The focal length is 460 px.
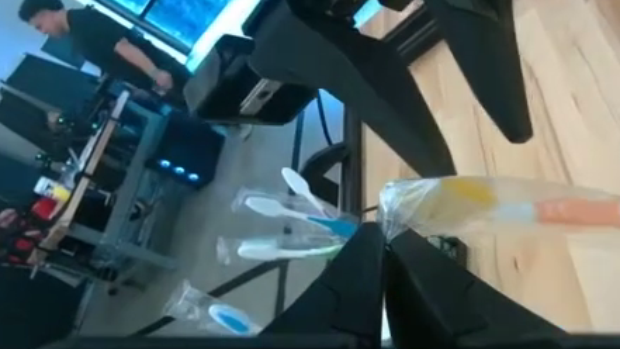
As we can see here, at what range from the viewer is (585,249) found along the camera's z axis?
0.324 meters

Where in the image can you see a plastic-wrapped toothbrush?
(551, 210)

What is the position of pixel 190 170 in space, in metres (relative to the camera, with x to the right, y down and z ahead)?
(-0.912, -0.031, 3.584)

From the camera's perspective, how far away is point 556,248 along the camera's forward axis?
13.47 inches

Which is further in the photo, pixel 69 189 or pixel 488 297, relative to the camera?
pixel 69 189

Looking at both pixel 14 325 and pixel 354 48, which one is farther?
pixel 14 325

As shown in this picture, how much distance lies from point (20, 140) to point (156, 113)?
3.423ft

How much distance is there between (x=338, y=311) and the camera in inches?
2.54

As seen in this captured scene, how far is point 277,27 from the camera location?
0.153m

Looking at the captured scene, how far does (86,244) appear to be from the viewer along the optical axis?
332.8 cm

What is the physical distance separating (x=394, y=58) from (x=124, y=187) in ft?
11.657

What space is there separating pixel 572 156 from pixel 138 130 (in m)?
3.830

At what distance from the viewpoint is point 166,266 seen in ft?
11.040

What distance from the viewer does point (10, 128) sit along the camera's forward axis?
3.617m

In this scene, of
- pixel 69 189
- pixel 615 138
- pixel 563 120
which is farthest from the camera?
pixel 69 189

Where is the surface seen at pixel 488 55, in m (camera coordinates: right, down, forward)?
(0.048, -0.032, 0.118)

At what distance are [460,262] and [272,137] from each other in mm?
2771

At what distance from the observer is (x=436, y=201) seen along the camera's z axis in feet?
0.380
